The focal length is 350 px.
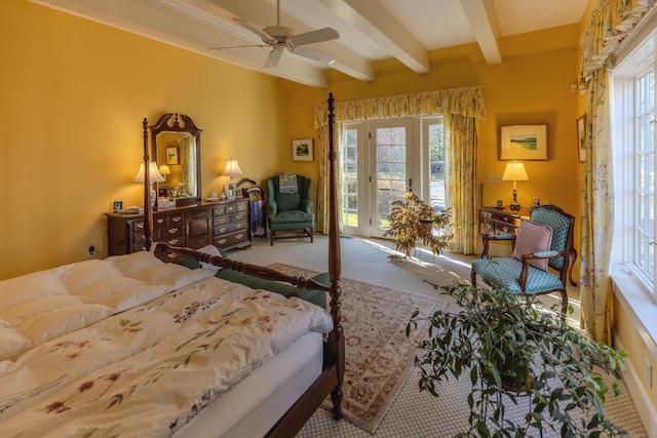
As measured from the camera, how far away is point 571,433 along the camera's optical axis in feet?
3.36

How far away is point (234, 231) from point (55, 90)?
276cm

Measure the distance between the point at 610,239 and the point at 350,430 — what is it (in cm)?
218

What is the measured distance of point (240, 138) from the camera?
6059 millimetres

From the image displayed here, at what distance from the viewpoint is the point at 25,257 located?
3.64 meters

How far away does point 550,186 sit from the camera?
4516mm

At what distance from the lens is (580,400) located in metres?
1.05

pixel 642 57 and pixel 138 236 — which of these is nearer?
pixel 642 57

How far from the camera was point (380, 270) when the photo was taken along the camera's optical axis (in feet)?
14.8

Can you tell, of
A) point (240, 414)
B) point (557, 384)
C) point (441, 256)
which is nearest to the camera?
point (240, 414)

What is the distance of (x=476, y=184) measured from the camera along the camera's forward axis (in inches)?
199

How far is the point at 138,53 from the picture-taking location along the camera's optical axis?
4.47 m

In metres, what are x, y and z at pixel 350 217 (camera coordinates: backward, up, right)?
(-6.59, 0.02, 0.42)

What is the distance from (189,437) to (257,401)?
270 millimetres

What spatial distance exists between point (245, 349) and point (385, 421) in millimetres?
1038

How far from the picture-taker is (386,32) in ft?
12.4

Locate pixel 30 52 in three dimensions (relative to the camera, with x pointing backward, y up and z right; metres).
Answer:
(-3.54, 1.68, -3.02)

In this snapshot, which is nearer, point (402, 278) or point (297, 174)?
point (402, 278)

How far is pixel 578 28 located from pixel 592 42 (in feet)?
6.52

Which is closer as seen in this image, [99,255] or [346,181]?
[99,255]

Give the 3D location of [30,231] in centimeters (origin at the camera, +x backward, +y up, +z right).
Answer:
(-366, -13, -312)

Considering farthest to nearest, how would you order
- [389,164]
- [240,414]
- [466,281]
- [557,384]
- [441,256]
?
1. [389,164]
2. [441,256]
3. [466,281]
4. [557,384]
5. [240,414]

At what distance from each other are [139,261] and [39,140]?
2.38m
